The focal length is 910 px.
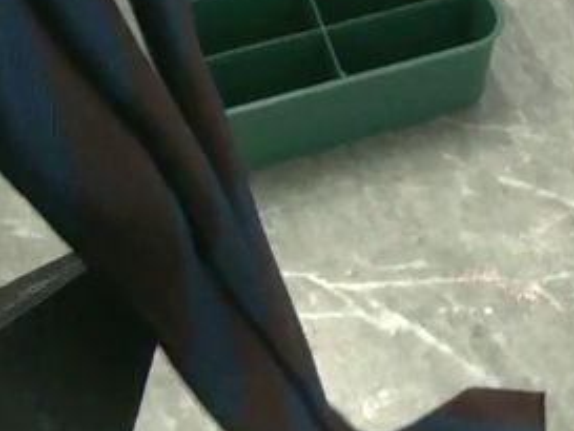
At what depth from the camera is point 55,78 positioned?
0.305 ft

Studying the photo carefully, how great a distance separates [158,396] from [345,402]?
4.48 inches

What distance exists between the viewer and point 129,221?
105mm

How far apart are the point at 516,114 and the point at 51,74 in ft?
1.988

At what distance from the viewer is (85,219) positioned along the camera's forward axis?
101 millimetres

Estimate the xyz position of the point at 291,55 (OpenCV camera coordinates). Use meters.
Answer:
(0.004, -0.112, 0.647)

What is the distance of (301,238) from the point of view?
0.634 m

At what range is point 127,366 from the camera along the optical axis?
14.2cm

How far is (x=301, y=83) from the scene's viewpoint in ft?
2.184

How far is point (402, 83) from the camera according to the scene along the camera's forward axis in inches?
23.98

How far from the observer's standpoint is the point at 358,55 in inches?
25.83

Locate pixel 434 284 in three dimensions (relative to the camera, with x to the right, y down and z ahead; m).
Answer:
(0.098, 0.046, 0.604)

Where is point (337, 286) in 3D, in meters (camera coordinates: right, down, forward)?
(0.035, 0.046, 0.612)

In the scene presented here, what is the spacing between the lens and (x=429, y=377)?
0.573 meters

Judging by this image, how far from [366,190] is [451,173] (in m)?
0.061
